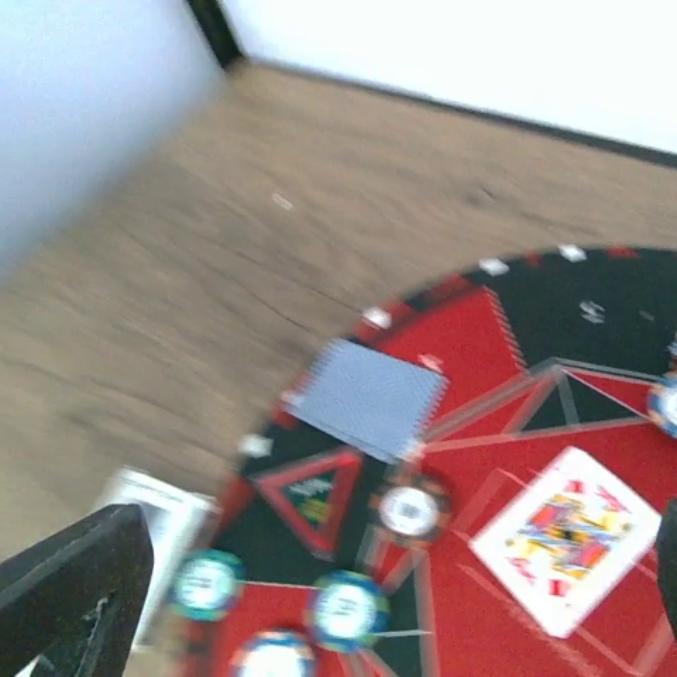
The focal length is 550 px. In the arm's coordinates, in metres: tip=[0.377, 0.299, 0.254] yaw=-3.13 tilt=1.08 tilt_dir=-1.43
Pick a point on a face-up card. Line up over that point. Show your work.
Face-up card: at (566, 532)
Spot straight below the gripper: (506, 667)
Offset right in the image ≈ 0.039 m
Offset up in the image ≈ 0.063 m
Image right, in the arm's axes = (cos(yaw), sin(yaw)) = (cos(-3.13), sin(-3.13)) = (-1.000, -0.012)
Image up, in the arm's axes = (-sin(yaw), cos(yaw)) = (0.012, -1.000)
Move = offset right × image right + offset up × image up = 0.039 × (-1.000, -0.012) + 0.063 × (0.012, -1.000) = (-0.038, -0.063) m
Goal = tip + move = (0.377, 0.299) + (-0.038, -0.063) = (0.339, 0.236) m
Distance to move = √((-0.038)² + (-0.063)²) = 0.074 m
Lined up to begin with (within 0.02 m)? 0.074 ≥ 0.02, so no
